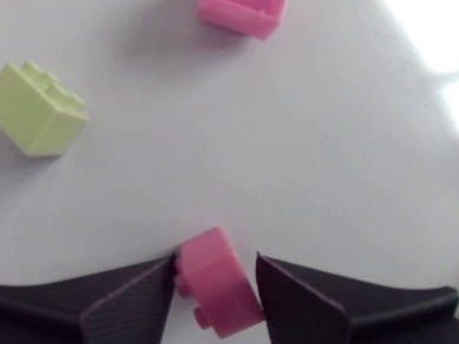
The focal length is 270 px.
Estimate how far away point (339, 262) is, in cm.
12.7
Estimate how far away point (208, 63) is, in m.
0.103
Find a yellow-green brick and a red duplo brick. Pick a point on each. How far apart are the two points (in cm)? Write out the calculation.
Yellow-green brick: pixel (33, 108), depth ≈ 6.8 cm
Red duplo brick: pixel (217, 283), depth ≈ 9.2 cm
Gap across the image ≈ 8.4 cm
Depth gap = 9.2 − 6.8 = 2.4 cm
Total distance = √(gap across the image² + depth gap²) = √(8.4² + 2.4²) = 8.7 cm
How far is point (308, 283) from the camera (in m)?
0.068
